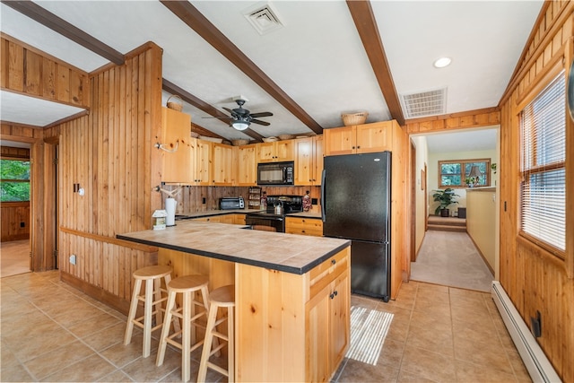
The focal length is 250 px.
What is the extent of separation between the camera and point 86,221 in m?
3.13

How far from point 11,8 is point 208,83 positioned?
1.65 metres

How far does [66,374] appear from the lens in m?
1.79

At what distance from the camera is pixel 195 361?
6.26 feet

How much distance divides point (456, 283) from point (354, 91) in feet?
9.65

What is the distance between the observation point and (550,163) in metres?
1.71

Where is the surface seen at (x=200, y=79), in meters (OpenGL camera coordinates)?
(-1.02, 1.33, -2.99)

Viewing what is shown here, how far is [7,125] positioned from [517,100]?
6.28 meters

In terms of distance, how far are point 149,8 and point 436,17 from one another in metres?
2.18

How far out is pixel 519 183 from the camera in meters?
2.29

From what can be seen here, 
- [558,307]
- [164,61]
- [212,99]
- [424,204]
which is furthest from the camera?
[424,204]

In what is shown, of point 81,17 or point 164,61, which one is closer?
point 81,17

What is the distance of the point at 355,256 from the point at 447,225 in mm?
6327

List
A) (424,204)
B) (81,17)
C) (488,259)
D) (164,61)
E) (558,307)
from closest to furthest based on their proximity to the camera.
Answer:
(558,307) → (81,17) → (164,61) → (488,259) → (424,204)

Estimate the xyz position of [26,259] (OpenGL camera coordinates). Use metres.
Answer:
(-4.76, -1.24, -4.62)

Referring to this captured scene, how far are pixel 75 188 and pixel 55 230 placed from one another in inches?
58.0

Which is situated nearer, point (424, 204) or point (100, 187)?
point (100, 187)

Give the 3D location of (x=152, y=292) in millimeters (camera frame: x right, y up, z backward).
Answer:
(-1054, -792, -1976)

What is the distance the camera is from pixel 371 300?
303 centimetres

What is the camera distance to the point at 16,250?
5.23 meters

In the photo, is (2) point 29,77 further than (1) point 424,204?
No

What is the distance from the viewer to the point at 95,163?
2.98 metres

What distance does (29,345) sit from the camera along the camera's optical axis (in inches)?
83.0
